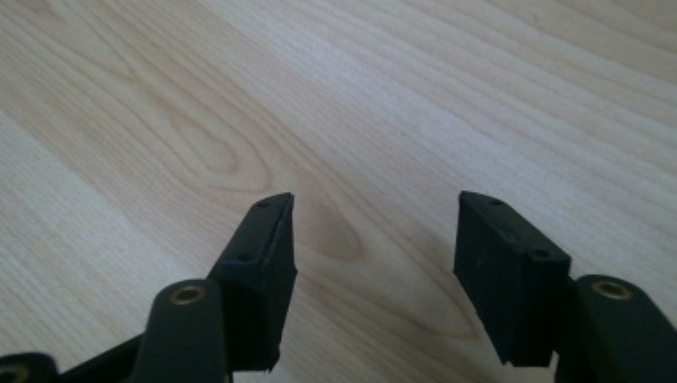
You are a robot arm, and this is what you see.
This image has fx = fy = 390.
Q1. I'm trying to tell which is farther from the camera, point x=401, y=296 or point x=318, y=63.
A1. Point x=318, y=63.

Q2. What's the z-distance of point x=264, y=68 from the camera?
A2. About 0.145 m.

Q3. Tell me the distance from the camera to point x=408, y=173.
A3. About 0.129 m.

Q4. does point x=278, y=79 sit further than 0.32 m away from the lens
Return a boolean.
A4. False

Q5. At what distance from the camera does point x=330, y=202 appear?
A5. About 0.129 m.

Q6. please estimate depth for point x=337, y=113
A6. About 0.137 m.

